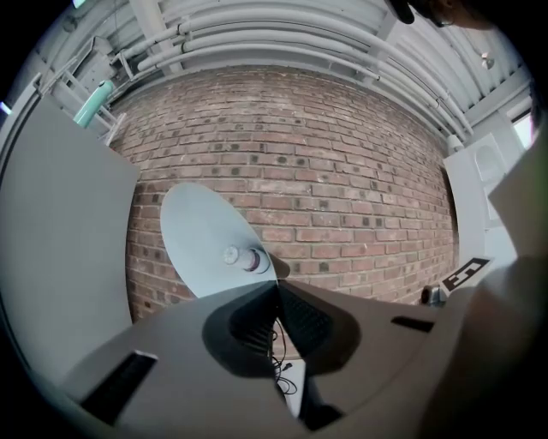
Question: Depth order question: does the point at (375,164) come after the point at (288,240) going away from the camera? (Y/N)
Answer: Y

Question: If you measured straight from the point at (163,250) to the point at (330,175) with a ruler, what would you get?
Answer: 72.8cm

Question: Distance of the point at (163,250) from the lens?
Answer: 40.1cm

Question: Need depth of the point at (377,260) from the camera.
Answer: 45.4cm

